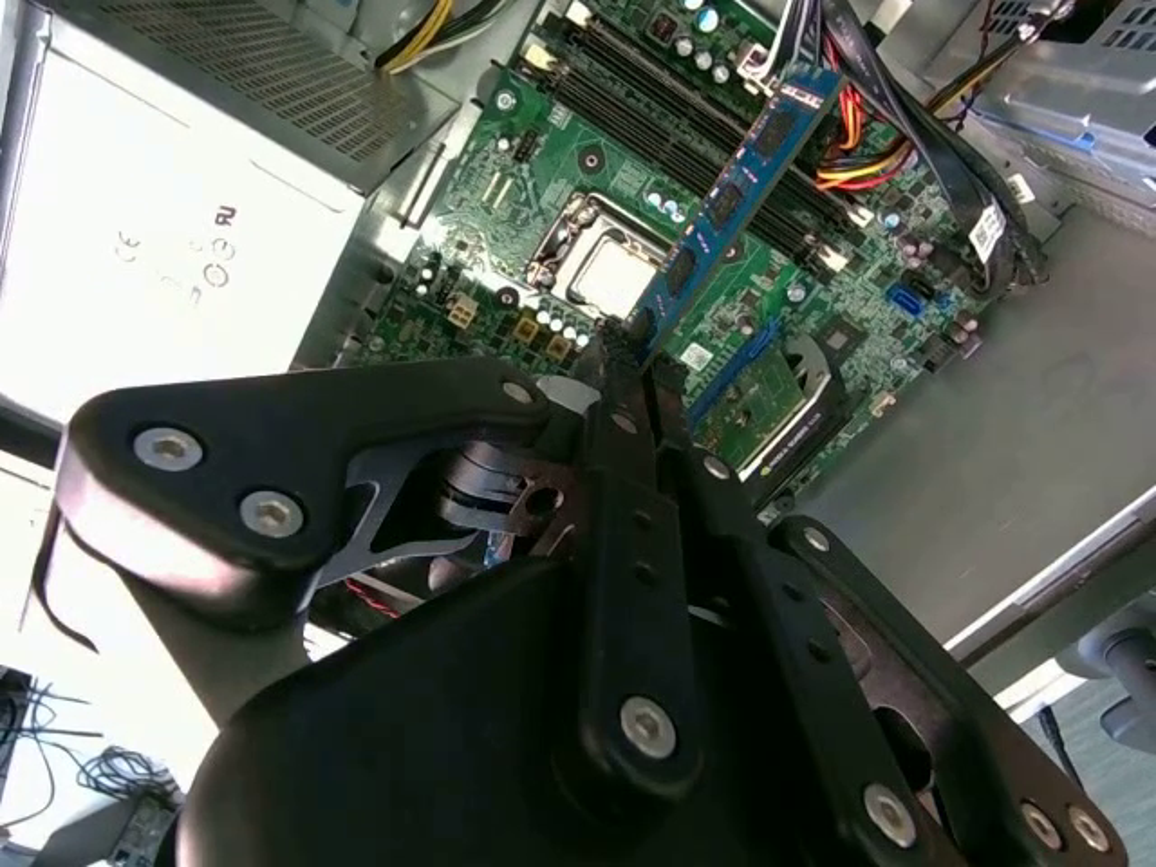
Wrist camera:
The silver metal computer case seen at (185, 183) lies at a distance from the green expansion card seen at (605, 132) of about 18 cm.
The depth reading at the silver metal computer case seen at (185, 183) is 18 cm.
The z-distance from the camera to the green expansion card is 30 cm.
